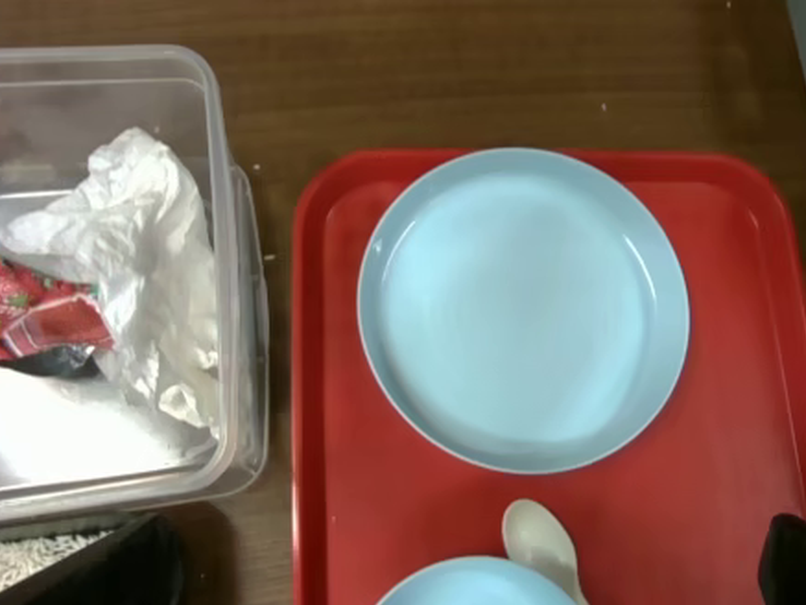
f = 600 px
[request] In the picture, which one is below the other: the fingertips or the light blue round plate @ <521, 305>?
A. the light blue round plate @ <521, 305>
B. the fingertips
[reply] B
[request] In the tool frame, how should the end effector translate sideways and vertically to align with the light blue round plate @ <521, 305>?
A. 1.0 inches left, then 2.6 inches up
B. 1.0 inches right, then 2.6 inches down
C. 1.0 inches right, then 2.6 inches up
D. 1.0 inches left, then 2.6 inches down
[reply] B
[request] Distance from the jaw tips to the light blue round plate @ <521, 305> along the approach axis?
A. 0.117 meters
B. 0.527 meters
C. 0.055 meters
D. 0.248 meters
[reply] D
